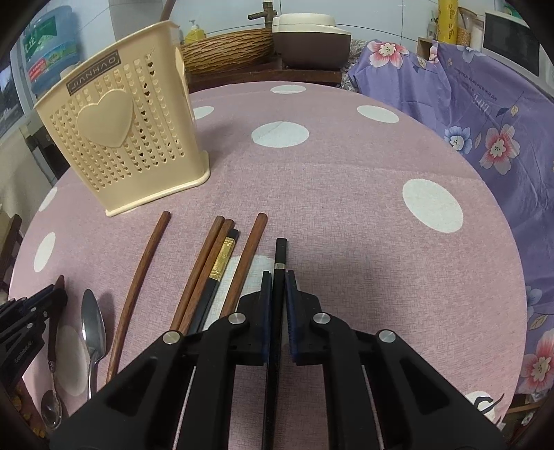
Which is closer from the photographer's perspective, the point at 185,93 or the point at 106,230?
the point at 185,93

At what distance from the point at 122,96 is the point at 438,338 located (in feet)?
0.892

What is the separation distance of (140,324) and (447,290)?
217 mm

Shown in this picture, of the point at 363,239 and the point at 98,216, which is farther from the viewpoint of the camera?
the point at 98,216

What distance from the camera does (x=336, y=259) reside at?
13.5 cm

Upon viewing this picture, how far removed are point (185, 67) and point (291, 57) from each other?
38.3 cm

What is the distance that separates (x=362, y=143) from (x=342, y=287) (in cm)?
17.4

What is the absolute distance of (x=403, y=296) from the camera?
11.4cm

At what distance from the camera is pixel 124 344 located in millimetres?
101

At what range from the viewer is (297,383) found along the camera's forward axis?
0.295 feet

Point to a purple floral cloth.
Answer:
[485,121]

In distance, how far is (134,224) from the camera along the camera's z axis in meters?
0.170

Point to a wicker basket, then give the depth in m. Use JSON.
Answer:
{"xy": [228, 52], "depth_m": 0.487}

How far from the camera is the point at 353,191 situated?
0.173 metres

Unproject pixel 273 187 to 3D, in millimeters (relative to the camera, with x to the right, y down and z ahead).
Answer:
(-3, -31, 182)

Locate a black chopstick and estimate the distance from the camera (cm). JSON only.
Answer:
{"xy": [279, 252], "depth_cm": 13.7}

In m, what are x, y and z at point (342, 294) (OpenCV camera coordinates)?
(0.039, 0.043, 0.120)

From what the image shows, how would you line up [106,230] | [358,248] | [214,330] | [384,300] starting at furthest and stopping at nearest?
[106,230] → [358,248] → [384,300] → [214,330]

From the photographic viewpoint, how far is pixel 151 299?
12.4cm

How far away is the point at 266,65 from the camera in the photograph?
55.8cm
